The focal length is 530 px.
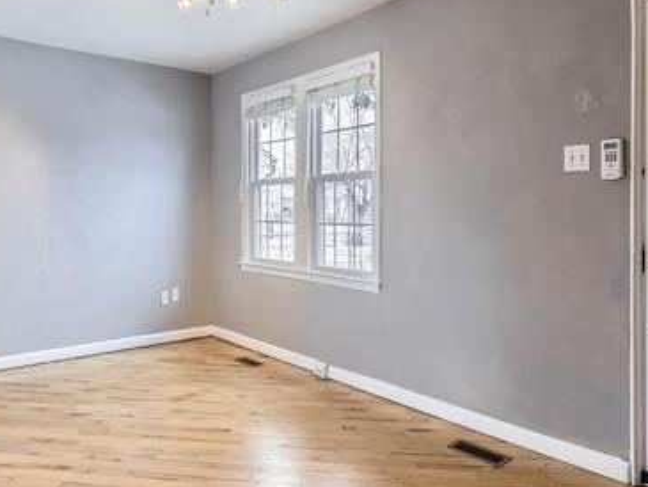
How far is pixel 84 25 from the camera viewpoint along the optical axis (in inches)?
136

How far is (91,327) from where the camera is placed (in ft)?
13.9

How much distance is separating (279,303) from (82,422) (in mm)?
1780

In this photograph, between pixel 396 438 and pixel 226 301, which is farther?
pixel 226 301

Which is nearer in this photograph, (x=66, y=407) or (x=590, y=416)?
(x=590, y=416)

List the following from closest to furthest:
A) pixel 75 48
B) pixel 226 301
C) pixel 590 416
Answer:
pixel 590 416, pixel 75 48, pixel 226 301

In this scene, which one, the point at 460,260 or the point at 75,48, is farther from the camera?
the point at 75,48

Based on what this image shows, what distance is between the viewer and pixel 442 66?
3066 millimetres

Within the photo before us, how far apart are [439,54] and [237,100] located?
211 cm

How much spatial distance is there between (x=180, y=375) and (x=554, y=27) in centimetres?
315

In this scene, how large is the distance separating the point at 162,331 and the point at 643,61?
156 inches

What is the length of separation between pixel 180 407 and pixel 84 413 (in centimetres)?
56

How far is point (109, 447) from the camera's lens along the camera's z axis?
8.60 ft

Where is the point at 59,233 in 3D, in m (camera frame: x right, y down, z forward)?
(-2.13, -0.08, 4.01)

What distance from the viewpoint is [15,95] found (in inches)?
145

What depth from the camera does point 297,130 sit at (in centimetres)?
404

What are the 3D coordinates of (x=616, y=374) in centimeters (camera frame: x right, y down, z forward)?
(126, 56, 251)

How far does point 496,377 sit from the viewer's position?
293cm

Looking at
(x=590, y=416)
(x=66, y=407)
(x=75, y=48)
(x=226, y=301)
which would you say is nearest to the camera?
(x=590, y=416)

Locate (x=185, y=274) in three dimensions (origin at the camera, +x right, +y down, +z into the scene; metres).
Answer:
(-1.30, 0.28, 4.80)

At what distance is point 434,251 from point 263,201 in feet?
6.03

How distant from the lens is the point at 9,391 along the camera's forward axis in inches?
131

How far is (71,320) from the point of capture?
13.5 ft
